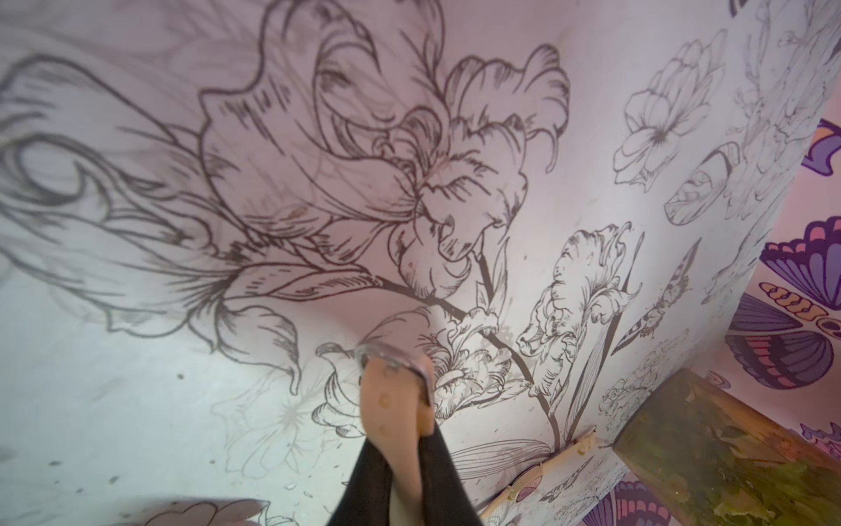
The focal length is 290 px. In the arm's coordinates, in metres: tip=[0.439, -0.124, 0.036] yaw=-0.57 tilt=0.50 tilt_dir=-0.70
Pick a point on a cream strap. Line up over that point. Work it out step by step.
Cream strap: at (400, 410)
Where the gripper would land: (377, 370)
Error right in the picture ≈ -0.007 m, ignoring height (the point only appears right of the landing spot because of the viewpoint)
Error up in the picture ≈ 0.024 m, ignoring height (the point only appears below the landing spot because of the viewpoint)
Picture right, in the arm's axes = (cos(yaw), sin(yaw)) = (cos(-0.57), sin(-0.57)) = (0.842, -0.540)
Picture up, in the arm's axes = (-sin(yaw), cos(yaw)) = (0.540, 0.842)
Move = error right * picture right + error up * picture up = -0.007 * (0.842, -0.540) + 0.024 * (0.540, 0.842) = (0.007, 0.024) m
Goal = tip + move = (0.439, -0.124) + (0.007, 0.024) = (0.446, -0.100) m
Distance to move = sqrt(0.007^2 + 0.024^2) = 0.025 m
Lined up before moving (within 0.02 m)? 0.025 >= 0.02, so no
